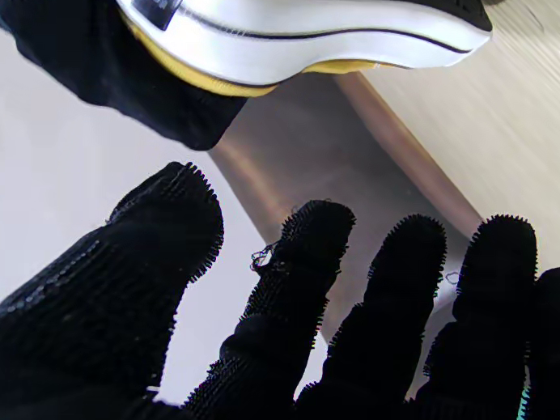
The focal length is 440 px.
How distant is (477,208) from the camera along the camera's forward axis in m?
0.448

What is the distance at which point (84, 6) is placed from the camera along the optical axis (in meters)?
0.129

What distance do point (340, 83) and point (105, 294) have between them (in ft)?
1.702

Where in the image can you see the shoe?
(291, 8)

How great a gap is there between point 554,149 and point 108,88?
0.883 feet

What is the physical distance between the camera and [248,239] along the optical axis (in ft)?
1.725

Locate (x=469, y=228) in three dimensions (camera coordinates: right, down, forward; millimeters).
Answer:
(203, 20, 463)

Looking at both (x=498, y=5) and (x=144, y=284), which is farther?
(x=498, y=5)

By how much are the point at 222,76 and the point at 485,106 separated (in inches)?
10.08

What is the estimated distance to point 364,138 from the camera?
20.87 inches

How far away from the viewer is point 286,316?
0.385 feet

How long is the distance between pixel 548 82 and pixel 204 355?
0.422 meters

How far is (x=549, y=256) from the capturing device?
1.199 feet

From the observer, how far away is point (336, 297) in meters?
0.484

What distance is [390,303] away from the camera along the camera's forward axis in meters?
0.118

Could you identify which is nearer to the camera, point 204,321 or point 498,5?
point 498,5

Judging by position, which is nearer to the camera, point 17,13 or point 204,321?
point 17,13

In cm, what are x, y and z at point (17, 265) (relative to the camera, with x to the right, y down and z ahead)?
(-31.0, 6.5, 54.2)
